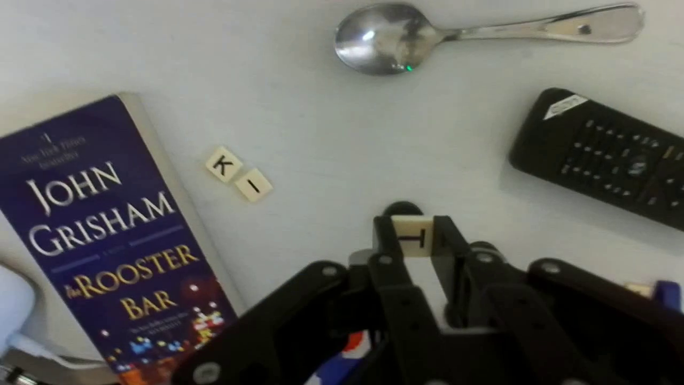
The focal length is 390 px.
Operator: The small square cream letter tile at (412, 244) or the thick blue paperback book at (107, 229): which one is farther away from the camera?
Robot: Probably the thick blue paperback book.
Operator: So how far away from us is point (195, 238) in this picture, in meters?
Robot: About 0.250 meters.
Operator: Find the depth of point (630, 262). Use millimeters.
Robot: That's 296 millimeters.
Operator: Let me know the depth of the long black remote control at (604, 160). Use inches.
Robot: The depth is 9.7 inches.
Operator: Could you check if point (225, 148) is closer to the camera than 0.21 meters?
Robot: no
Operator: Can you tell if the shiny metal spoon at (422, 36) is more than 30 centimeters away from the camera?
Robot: no
